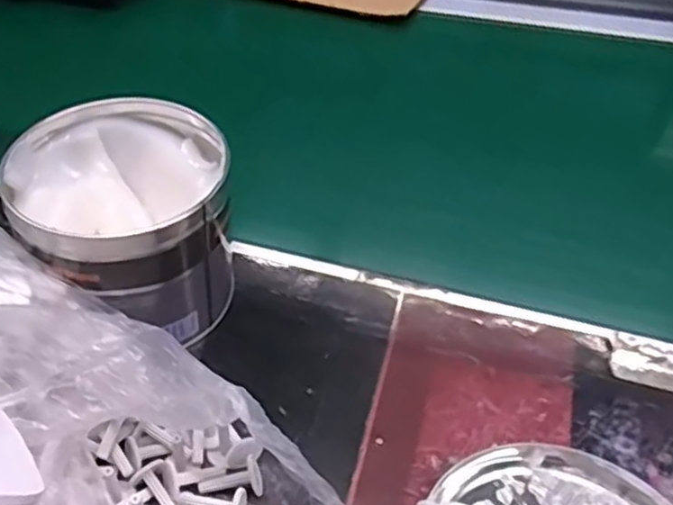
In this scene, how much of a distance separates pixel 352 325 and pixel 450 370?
0.06 meters

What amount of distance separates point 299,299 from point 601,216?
0.57 meters

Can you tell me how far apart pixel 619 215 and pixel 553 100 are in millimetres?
167

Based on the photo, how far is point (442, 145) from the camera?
886mm

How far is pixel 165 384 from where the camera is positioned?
0.998ft

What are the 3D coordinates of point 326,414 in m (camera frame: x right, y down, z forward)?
(-0.007, 0.092, 0.392)

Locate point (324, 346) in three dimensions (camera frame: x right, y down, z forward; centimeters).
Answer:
(-0.9, 5.8, 42.7)

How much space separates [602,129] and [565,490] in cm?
58.0

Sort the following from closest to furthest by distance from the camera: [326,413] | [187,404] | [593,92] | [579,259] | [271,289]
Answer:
[187,404] < [326,413] < [271,289] < [593,92] < [579,259]

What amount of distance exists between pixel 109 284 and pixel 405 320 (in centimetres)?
18.7

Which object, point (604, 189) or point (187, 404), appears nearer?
point (187, 404)

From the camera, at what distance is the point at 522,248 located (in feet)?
3.06

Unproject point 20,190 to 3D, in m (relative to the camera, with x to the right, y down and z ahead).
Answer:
(-0.184, -0.037, 0.385)

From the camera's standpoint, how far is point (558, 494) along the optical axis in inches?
14.55

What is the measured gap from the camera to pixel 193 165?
16.71 inches

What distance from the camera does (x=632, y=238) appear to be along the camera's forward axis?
0.93 meters

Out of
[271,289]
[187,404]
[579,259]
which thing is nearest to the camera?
[187,404]

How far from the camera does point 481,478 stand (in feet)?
1.21

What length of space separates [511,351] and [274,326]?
5.50 inches

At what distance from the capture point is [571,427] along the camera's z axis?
402 mm

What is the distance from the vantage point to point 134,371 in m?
0.30

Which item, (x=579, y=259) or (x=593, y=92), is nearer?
(x=593, y=92)

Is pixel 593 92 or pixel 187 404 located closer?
pixel 187 404
